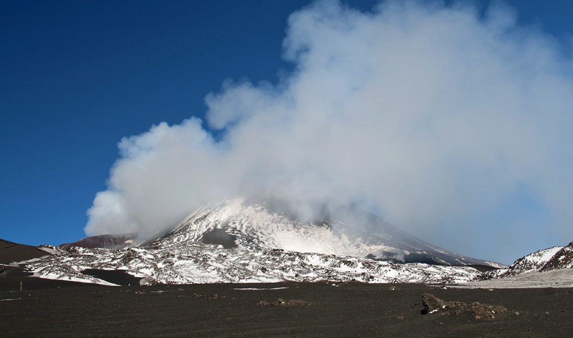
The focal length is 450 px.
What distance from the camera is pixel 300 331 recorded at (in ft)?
61.9

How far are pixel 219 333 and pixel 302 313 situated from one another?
691 cm

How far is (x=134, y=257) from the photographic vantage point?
77.1 meters

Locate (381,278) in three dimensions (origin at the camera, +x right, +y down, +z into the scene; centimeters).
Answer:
(1555, 1780, 7362)

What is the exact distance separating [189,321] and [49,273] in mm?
48227

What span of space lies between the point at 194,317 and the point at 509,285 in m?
32.3

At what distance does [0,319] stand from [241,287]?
2864 cm

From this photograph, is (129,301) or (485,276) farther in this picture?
(485,276)

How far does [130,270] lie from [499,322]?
201 ft

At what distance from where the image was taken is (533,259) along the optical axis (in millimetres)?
64062

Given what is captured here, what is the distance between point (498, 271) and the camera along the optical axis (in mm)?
69625

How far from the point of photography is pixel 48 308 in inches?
1129

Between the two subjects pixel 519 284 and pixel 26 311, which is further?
pixel 519 284

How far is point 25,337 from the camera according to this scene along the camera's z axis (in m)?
18.8

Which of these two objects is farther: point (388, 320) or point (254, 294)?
point (254, 294)

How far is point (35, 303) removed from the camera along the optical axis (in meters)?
31.7

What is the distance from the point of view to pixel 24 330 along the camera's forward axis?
2044 centimetres

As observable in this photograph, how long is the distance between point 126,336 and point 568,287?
33272mm

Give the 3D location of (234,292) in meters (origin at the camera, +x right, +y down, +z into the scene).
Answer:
(-4.77, 11.24, 41.09)

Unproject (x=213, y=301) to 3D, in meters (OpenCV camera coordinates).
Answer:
(-5.18, 9.37, 32.03)

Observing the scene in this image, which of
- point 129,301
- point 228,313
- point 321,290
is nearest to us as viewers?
point 228,313

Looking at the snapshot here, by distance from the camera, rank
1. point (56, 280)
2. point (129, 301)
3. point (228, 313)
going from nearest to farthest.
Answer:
point (228, 313) → point (129, 301) → point (56, 280)

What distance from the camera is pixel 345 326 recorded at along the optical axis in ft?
65.0
